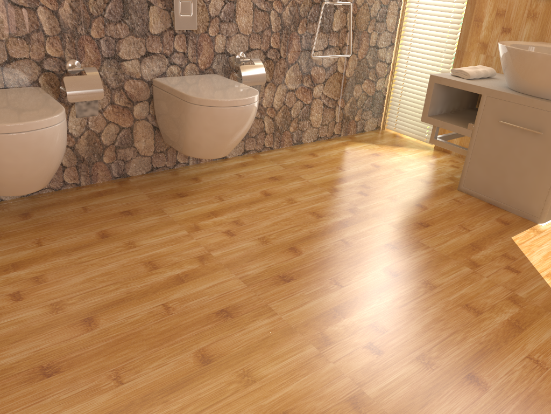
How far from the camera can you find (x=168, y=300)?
162 centimetres

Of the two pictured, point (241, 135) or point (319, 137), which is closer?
point (241, 135)

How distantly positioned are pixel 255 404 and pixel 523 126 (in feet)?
6.10

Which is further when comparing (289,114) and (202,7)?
(289,114)

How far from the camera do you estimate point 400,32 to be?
10.8 feet

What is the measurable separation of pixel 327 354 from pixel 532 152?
1541 mm

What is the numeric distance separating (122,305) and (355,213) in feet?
3.91

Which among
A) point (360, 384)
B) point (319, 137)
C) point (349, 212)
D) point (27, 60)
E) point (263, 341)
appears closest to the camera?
point (360, 384)

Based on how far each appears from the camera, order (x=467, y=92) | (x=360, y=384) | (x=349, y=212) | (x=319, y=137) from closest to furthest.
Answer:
(x=360, y=384), (x=349, y=212), (x=467, y=92), (x=319, y=137)

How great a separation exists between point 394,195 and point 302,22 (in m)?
1.14

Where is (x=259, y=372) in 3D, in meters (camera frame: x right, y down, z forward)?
(-0.05, 0.47, 1.36)

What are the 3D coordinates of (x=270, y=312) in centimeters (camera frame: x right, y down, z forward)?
(-2, 35, 160)

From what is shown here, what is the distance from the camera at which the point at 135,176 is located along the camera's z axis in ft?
8.20

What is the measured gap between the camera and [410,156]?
123 inches

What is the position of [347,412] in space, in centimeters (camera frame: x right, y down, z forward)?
(19, 54, 125)

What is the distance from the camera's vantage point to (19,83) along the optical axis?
2006mm

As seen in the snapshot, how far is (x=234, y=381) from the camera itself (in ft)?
4.34

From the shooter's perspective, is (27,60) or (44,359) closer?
(44,359)

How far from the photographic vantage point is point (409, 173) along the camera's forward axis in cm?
284

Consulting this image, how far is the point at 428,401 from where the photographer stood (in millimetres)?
1306

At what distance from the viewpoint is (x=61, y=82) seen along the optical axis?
6.90 ft

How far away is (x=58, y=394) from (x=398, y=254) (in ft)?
4.43

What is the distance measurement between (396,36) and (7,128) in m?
2.60
